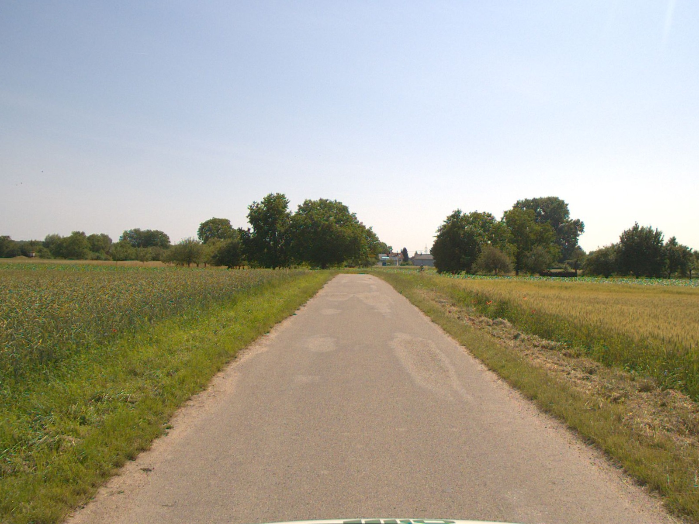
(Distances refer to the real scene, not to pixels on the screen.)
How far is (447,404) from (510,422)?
3.06ft

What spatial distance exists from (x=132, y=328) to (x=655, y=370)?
772 centimetres

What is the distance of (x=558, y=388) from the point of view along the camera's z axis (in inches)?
318

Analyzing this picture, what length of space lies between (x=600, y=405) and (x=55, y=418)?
5172 mm

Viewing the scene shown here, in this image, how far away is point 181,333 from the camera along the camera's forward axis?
12.7 meters

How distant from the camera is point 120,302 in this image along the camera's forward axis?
12.9m

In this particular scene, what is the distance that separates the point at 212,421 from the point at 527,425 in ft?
9.97

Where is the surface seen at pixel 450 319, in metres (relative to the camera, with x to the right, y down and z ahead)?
(2.45, 1.34, 17.06)

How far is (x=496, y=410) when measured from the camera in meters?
7.43

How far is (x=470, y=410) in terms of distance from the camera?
7.43m

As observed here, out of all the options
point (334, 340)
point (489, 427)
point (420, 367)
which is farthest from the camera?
point (334, 340)

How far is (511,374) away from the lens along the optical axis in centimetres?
937

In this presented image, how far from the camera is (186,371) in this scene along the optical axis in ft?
29.1

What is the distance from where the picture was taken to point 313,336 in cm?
1413

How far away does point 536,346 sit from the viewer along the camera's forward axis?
12.4 m

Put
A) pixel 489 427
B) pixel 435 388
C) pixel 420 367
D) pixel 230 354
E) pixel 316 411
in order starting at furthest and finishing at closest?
1. pixel 230 354
2. pixel 420 367
3. pixel 435 388
4. pixel 316 411
5. pixel 489 427

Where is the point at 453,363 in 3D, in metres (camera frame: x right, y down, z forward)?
(1.60, 1.48, 10.79)

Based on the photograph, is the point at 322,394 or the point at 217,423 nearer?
the point at 217,423

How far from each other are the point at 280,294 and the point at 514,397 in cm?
1748

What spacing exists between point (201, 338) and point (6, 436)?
23.0 ft

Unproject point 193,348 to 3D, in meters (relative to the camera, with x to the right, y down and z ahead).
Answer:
(-2.46, 1.31, 11.23)

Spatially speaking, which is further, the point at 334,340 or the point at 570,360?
the point at 334,340

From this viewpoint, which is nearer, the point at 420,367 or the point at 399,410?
the point at 399,410
